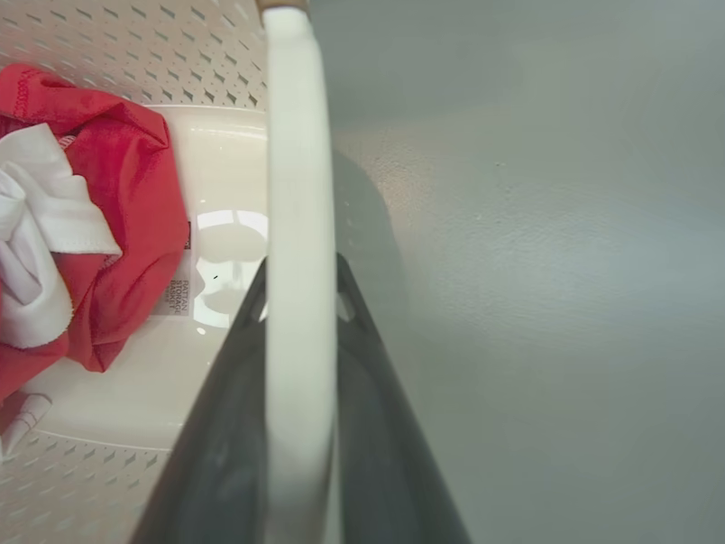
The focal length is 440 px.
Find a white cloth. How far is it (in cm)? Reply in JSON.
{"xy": [37, 217], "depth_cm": 17.9}
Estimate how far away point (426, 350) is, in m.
0.214
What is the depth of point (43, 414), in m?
0.238
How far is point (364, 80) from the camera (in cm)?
22.5
